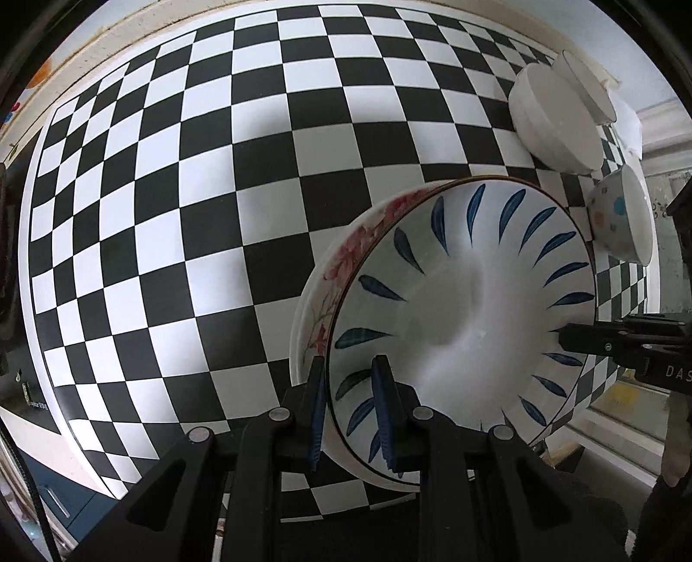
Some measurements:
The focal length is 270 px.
- pixel of the black-and-white checkered mat: (216, 195)
- distance camera to point (347, 142): 156 mm
